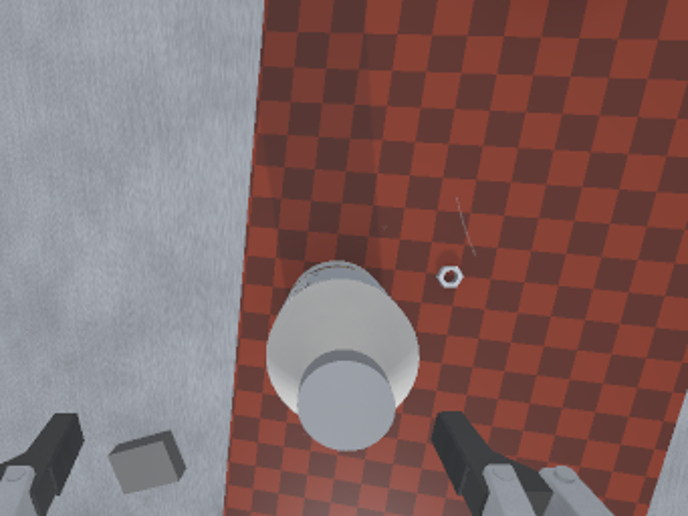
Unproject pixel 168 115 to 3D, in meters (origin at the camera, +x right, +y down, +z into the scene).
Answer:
(-0.122, -0.092, 0.301)

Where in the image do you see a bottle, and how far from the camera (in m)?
(341, 379), 0.139 m

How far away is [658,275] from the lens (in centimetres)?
32.3

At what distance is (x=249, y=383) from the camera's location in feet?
1.027

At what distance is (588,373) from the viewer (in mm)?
325

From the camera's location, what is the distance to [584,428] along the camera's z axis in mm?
328

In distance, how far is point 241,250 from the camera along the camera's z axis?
1.013 ft

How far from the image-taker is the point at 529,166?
315 millimetres

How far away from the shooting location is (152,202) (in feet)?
0.994

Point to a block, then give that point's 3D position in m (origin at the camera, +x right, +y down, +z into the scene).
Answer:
(148, 462), at (-0.148, 0.153, 0.295)

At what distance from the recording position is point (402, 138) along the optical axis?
309 millimetres

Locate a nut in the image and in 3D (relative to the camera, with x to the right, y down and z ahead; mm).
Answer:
(456,279), at (63, 18, 310)

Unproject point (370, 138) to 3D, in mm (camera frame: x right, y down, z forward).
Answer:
(8, -70, 308)
